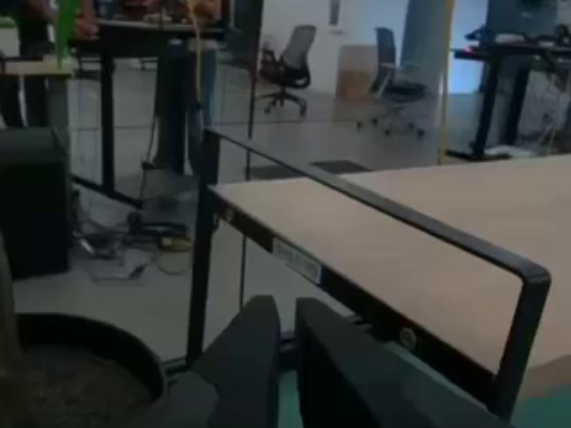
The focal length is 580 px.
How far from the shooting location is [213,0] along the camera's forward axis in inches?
130.16

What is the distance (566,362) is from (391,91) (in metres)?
5.36

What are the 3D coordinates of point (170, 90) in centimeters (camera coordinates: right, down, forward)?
(-68.1, -72.8, 336.2)

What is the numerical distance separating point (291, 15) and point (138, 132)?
216.6cm

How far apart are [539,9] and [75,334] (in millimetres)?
4085

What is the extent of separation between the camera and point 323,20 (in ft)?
17.32

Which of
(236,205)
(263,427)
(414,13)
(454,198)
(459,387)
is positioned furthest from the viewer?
(414,13)

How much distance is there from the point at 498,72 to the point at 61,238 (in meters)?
3.04

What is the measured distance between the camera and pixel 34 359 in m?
0.26

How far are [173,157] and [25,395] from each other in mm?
3256

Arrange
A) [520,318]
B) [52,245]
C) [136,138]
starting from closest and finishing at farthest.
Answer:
[520,318], [52,245], [136,138]

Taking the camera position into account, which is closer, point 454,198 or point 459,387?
point 459,387

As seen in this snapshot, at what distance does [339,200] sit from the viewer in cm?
32.9

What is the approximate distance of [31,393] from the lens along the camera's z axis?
24.6 centimetres

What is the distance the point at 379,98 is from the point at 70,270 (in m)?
3.66

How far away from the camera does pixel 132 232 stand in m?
2.90

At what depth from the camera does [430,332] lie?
0.638 ft

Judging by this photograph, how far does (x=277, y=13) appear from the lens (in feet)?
17.02

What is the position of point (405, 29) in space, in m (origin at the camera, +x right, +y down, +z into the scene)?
(1.090, -1.694, 5.443)

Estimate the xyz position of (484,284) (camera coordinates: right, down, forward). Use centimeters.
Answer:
(7.9, 2.8, 24.0)

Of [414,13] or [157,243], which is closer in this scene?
[157,243]

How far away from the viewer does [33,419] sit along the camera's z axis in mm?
229

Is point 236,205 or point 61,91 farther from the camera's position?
point 61,91
